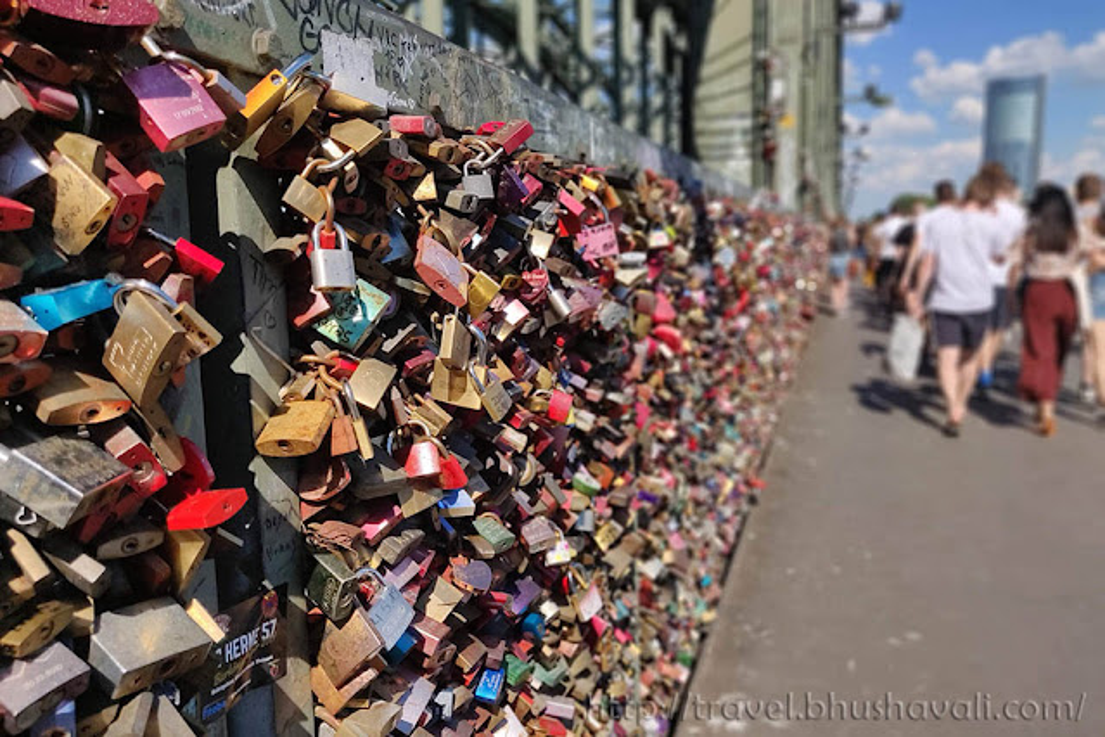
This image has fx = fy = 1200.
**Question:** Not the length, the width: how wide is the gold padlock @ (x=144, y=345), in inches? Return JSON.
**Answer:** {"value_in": 1.3}

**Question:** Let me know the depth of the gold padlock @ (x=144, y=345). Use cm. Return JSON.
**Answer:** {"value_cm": 48.9}

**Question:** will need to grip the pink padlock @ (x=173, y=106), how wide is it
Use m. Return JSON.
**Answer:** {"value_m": 0.044}

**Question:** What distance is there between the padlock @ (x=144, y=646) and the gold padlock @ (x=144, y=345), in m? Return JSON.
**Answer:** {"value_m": 0.126}

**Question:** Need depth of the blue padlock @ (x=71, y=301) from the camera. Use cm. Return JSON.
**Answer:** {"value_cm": 47.8}

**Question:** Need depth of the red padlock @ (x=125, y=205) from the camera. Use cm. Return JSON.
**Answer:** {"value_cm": 49.0}

